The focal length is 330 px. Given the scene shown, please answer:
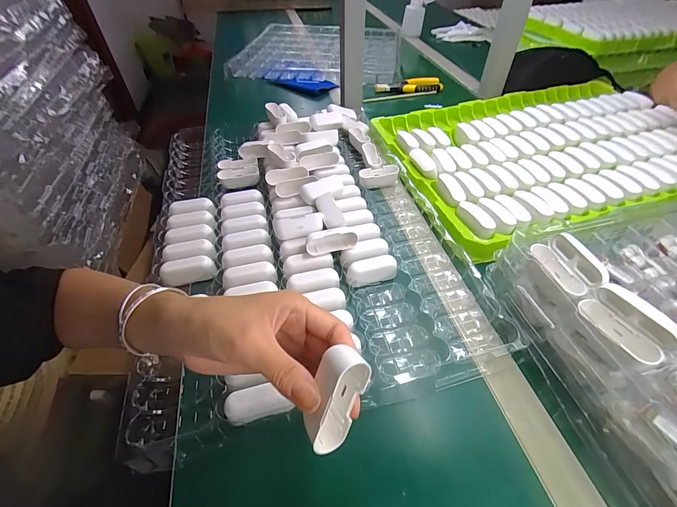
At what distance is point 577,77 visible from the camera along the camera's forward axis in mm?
789

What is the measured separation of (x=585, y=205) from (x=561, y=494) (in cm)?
36.7

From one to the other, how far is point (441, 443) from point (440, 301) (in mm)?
149

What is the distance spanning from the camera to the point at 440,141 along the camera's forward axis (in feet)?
2.026

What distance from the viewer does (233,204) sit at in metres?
0.487

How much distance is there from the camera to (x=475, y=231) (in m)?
0.441

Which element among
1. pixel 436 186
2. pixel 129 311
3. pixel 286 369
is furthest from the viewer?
pixel 436 186

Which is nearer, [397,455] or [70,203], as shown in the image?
[397,455]

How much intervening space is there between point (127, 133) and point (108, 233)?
478mm

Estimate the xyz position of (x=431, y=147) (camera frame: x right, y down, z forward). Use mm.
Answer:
(165, -187, 579)

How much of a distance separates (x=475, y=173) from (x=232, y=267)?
39.8 centimetres

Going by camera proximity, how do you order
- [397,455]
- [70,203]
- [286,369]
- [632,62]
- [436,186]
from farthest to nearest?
[632,62] → [70,203] → [436,186] → [397,455] → [286,369]

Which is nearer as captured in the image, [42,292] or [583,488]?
[583,488]

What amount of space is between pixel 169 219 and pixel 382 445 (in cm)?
39.3

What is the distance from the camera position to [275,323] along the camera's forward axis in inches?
8.96

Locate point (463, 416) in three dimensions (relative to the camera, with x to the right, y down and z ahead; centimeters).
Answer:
(11.9, 15.6, 31.3)

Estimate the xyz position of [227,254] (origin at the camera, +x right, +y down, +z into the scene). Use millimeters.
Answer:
(-142, 1, 418)

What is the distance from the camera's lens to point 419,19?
106.0 centimetres

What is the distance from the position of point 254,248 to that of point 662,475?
43.7cm

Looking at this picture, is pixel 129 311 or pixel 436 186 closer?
pixel 129 311

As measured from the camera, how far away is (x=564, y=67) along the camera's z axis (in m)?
0.770

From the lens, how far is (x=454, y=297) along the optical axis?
396 millimetres

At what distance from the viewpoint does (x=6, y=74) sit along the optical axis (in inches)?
24.31
